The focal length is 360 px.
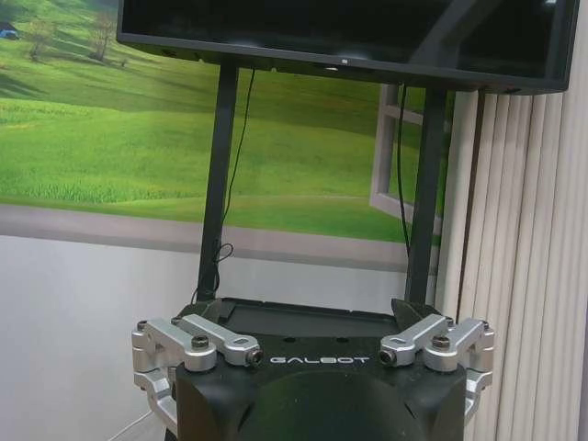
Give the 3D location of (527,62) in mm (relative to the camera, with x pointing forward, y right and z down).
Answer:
(768, 516, -349)

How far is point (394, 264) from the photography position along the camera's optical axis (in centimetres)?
103.5

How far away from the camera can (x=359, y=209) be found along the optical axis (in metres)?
1.025

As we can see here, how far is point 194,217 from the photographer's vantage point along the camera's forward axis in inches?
39.52

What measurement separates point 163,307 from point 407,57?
0.879 metres

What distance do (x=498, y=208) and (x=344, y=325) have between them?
0.489 metres

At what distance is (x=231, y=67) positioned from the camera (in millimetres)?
870

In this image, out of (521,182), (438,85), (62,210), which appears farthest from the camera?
(62,210)

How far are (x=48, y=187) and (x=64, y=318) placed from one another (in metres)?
0.365

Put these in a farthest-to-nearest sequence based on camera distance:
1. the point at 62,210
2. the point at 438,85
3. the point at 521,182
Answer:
the point at 62,210, the point at 521,182, the point at 438,85

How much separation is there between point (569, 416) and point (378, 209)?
711mm

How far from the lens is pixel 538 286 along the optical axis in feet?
2.962

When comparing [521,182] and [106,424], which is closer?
[521,182]

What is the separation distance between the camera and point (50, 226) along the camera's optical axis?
0.985 m

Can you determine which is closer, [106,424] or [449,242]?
[449,242]

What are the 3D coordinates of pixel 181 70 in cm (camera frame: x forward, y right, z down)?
(99.2, -29.8, -42.5)

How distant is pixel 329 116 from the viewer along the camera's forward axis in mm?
1015

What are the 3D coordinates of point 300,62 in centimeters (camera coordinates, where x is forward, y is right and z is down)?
(77.1, 2.6, -34.6)

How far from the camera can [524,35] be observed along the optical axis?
0.766 metres

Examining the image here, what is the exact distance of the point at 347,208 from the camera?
102.4 centimetres

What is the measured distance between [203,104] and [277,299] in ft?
1.924

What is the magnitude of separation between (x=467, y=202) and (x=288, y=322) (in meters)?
0.542

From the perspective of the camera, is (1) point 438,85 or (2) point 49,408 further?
(2) point 49,408
